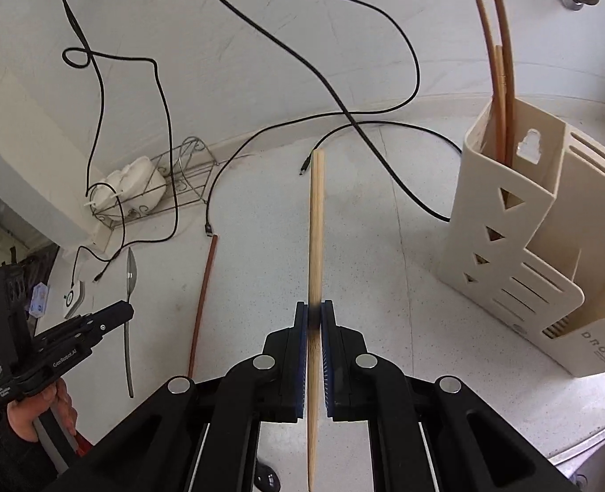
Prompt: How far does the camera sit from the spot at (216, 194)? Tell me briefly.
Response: I'd say 435 mm.

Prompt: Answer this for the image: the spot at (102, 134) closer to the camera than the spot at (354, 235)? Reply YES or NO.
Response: NO

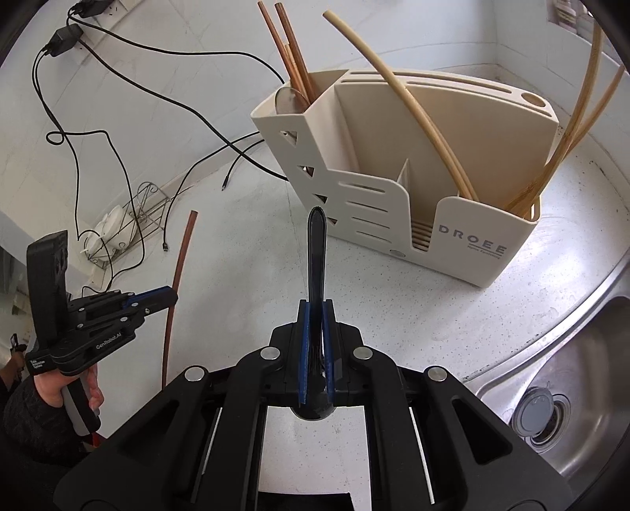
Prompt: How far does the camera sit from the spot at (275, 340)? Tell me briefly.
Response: I'd say 90 mm.

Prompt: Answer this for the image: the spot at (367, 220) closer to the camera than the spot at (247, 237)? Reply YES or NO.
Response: YES

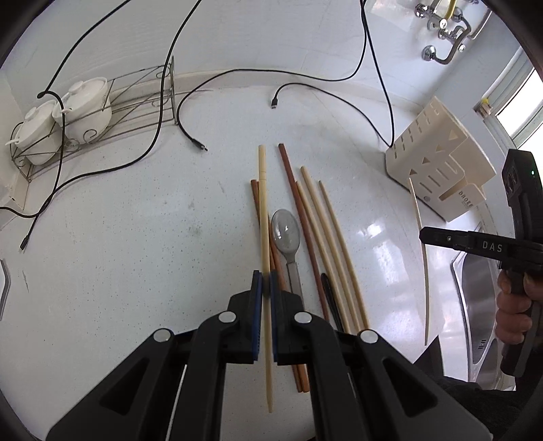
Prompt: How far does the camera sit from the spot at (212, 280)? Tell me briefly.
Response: I'd say 199 mm.

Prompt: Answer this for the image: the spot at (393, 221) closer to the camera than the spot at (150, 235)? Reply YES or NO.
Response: NO

